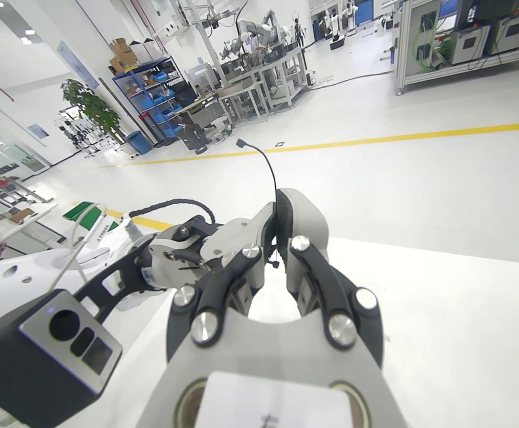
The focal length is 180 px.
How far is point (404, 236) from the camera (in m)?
1.092
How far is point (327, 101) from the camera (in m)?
3.274
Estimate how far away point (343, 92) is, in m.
3.302
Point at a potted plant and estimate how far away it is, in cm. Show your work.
Pixel: (82, 97)
Edges: (88, 117), (103, 100)
Size in pixels = √((103 − 88)² + (117 − 100)²) = 23 px
Real size ≈ 59.4 cm
Depth = focal length × real size / size in pixels = 180 × 59.4 / 23 = 464.9 cm
